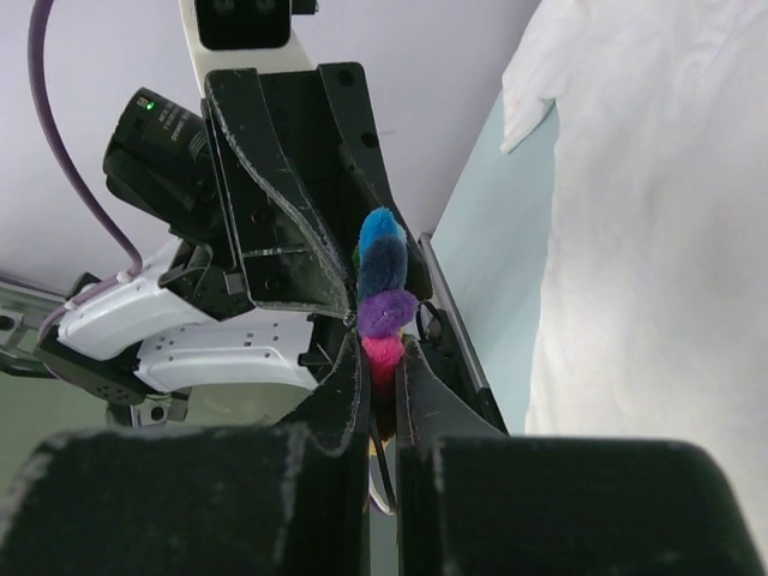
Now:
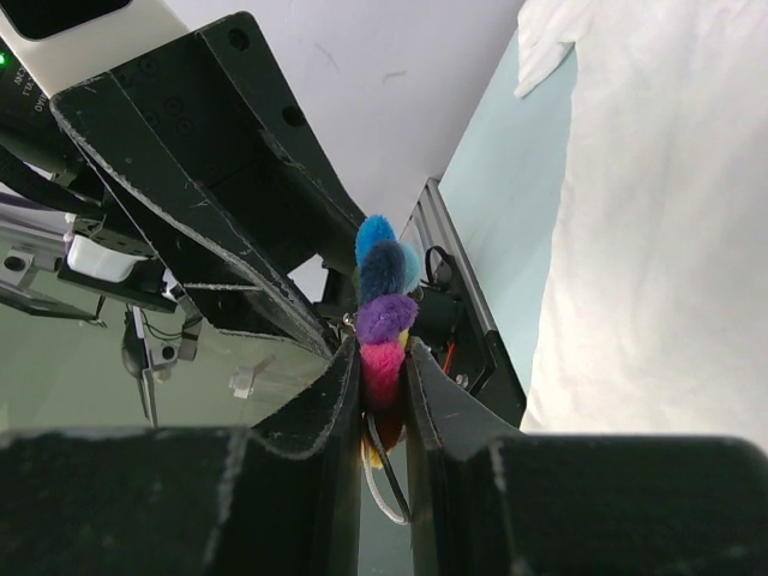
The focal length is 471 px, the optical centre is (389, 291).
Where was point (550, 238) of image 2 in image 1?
[538, 291]
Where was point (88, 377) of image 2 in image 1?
hidden
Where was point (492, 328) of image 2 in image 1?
[484, 385]
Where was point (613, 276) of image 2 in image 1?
[603, 330]
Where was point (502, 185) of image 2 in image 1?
[491, 238]
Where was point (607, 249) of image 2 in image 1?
[596, 301]
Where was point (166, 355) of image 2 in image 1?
[155, 416]
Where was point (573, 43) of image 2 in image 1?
[553, 100]
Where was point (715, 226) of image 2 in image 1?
[704, 275]
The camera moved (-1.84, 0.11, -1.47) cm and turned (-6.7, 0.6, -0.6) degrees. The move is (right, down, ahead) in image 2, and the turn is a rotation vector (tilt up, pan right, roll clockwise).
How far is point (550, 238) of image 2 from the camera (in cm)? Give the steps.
Same point in image 1: (538, 291)
Lens distortion: small
Corrected for the turn = (538, 291) rotated by (6.7, -0.6, 0.6) degrees = (534, 237)
Disparity in x = 534 - 550 = -16 px
Pixels from centre = 534 - 389 = 145 px
Depth = (focal length * move right - pixels from centre * move ahead) / disparity = (471 * (-1.84) - 145 * (-1.47)) / (-16) = (-866.64 - (-213.15)) / (-16) = -653.49 / (-16) = 40.8 cm
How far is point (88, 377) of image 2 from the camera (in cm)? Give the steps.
Same point in image 1: hidden, so can't triangulate
Depth ~ 158.6 cm
